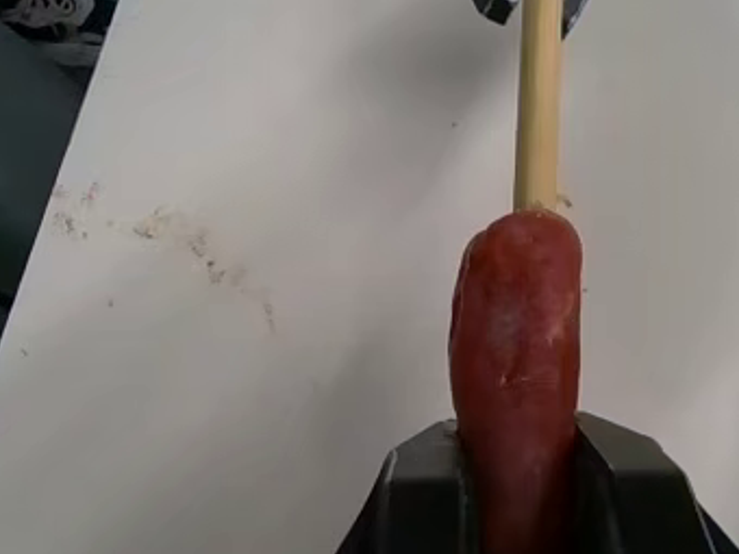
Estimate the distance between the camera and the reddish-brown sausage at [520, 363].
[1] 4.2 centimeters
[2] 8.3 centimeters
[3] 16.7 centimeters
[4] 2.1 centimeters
[2] 8.3 centimeters
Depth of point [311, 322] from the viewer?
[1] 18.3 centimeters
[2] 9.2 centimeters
[1] 18.3 centimeters
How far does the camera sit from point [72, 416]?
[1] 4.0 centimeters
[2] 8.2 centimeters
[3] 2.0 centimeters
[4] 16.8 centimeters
[4] 16.8 centimeters
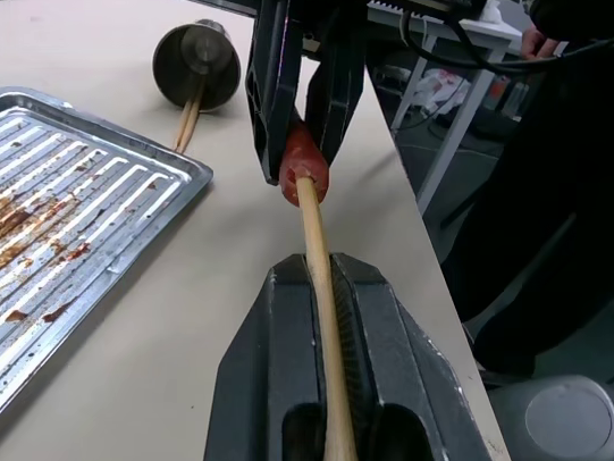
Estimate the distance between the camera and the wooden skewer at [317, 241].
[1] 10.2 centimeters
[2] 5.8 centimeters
[1] 10.2 centimeters
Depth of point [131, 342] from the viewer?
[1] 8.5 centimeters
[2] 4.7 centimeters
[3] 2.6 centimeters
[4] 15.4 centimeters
[4] 15.4 centimeters
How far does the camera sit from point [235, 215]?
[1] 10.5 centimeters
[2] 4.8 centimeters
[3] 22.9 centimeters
[3] 22.9 centimeters
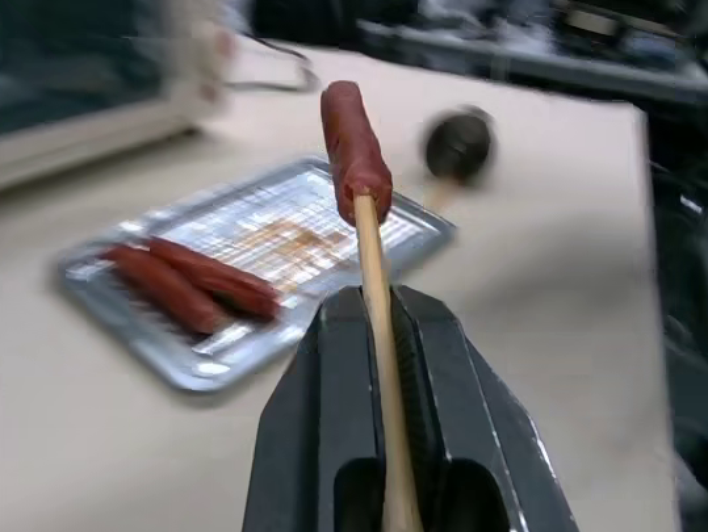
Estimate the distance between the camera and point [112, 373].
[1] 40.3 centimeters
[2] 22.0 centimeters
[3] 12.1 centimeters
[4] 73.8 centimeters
[2] 22.0 centimeters
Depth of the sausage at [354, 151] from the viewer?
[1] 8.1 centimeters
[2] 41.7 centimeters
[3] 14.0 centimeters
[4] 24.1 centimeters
[3] 14.0 centimeters
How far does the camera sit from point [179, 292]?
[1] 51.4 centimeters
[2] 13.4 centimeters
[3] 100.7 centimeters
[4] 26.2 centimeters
[4] 26.2 centimeters
